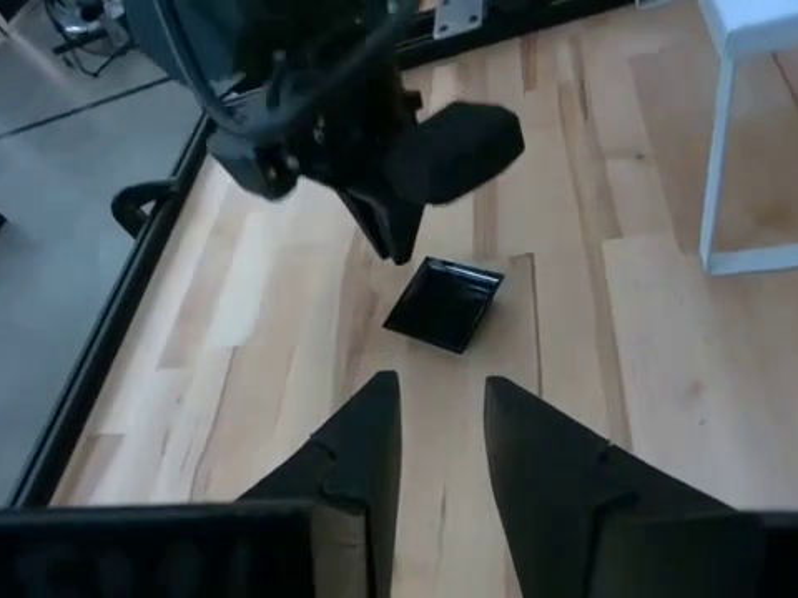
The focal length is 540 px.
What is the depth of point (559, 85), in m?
0.46
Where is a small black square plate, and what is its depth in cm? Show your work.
Position in the image: (446, 299)
Edges: (424, 341), (461, 265)
Span in the image = √((461 − 424)² + (341 − 265)²) = 85 px
Actual span ≈ 6.0 cm
Depth = focal length × actual span ÷ span in the image = 540 × 6.0 ÷ 85 = 38.1 cm
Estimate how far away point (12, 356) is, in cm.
209.4
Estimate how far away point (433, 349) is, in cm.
35.4
